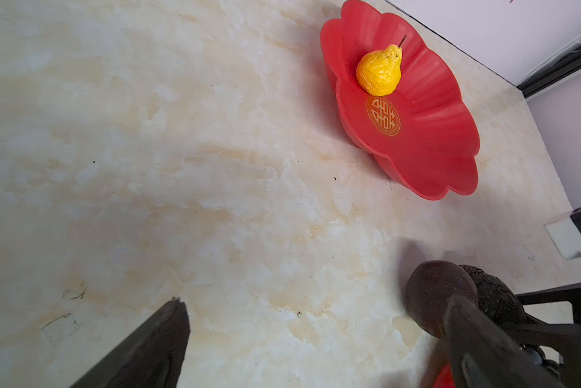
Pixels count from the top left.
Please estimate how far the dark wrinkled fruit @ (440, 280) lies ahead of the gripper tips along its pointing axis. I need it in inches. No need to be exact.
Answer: Around 4 inches.
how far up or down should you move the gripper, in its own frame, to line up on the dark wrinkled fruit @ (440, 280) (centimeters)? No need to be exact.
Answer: 11 centimeters down.
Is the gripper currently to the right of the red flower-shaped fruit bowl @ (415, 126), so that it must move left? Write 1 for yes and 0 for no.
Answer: 0
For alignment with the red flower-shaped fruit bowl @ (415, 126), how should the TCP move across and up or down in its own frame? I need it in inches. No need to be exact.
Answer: 6 inches to the right, 2 inches down.
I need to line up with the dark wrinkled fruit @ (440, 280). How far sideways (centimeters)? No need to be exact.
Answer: 11 centimeters to the right.
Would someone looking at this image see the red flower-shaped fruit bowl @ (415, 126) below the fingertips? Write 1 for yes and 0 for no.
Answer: 0.
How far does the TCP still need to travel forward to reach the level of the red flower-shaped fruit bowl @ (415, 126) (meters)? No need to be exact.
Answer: Around 0.31 meters.
